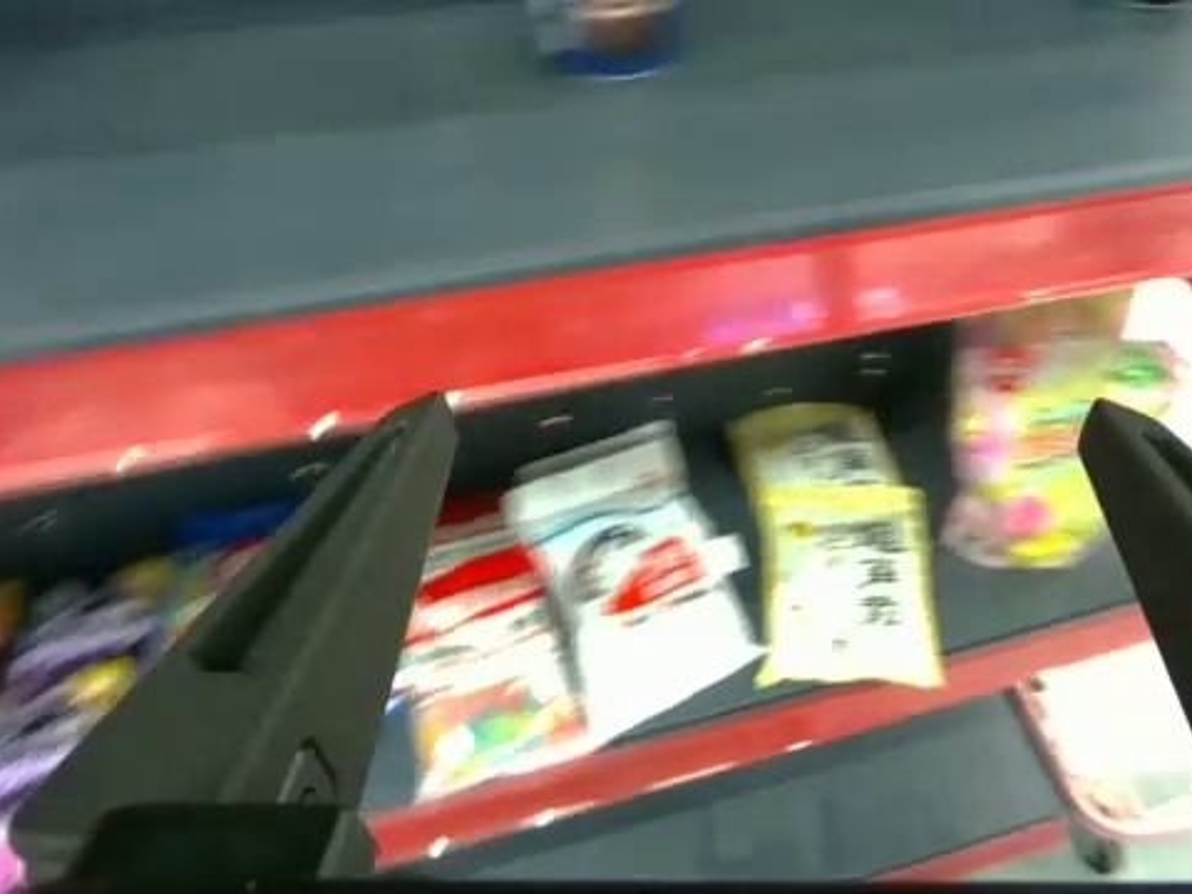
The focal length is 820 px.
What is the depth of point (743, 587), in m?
0.678
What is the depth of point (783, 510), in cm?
71.6
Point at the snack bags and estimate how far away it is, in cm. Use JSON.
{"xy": [838, 547], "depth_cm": 68.7}
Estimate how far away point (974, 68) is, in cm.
41.4
